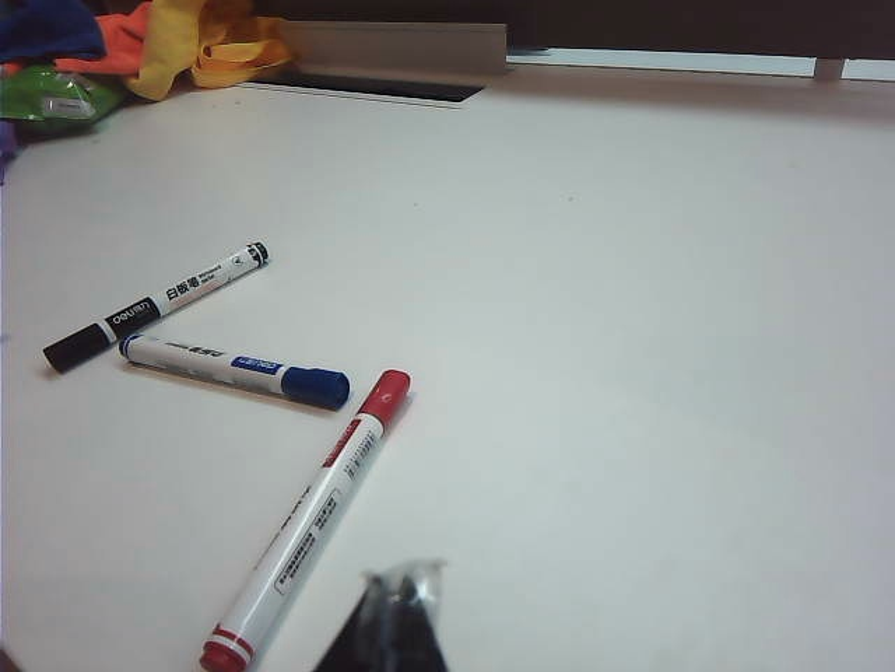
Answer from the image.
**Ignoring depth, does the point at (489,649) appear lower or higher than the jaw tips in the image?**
lower

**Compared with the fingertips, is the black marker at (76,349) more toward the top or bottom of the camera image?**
top

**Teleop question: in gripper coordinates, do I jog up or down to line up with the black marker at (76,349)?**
down

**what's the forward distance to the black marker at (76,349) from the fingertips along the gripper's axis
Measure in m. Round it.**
0.24 m

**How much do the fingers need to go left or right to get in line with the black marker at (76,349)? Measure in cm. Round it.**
left 21 cm

